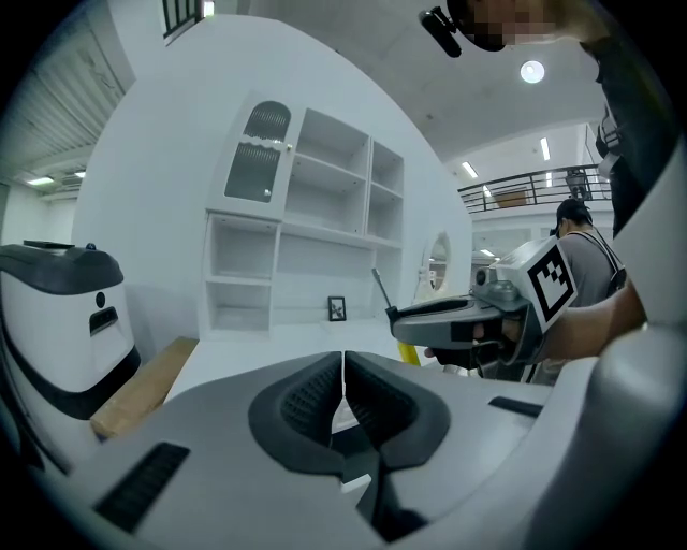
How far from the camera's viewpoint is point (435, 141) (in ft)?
12.402

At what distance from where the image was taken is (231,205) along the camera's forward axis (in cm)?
52.9

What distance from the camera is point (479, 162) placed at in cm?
315.3

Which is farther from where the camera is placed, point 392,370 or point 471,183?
point 471,183

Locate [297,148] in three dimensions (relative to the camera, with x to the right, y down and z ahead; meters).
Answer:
(-0.279, -0.781, 0.854)

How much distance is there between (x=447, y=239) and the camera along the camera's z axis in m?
1.648

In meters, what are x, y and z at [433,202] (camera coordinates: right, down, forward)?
(0.978, -0.770, 1.549)

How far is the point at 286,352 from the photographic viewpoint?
1.919 feet

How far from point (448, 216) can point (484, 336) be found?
6.932 feet

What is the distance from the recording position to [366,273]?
3.906 ft

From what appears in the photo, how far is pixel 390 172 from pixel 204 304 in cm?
136.8

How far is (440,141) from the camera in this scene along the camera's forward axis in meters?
3.656

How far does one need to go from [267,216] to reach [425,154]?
1.912 m

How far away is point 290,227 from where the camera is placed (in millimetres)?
724

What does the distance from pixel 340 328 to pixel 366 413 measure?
87.8cm

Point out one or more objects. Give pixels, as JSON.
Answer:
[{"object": "screwdriver", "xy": [381, 292]}]

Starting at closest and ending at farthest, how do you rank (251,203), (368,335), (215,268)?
(251,203)
(215,268)
(368,335)

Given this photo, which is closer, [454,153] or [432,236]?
[432,236]
